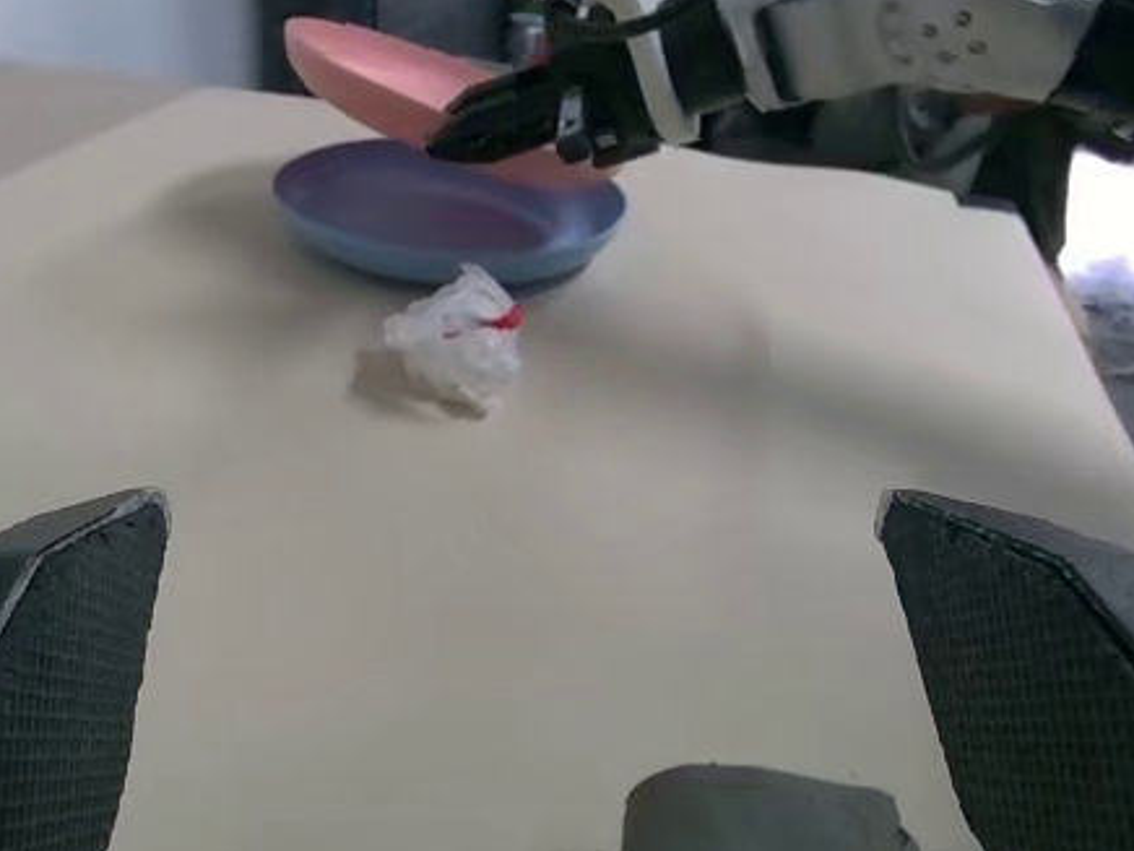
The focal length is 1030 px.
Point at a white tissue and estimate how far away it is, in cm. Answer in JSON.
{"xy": [456, 337], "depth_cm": 39.6}
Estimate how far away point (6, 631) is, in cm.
6.8
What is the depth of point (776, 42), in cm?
38.1
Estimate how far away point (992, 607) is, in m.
0.082
